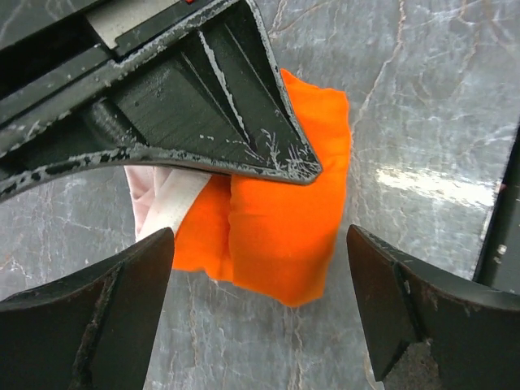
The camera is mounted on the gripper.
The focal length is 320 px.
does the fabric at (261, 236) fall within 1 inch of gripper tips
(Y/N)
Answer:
Y
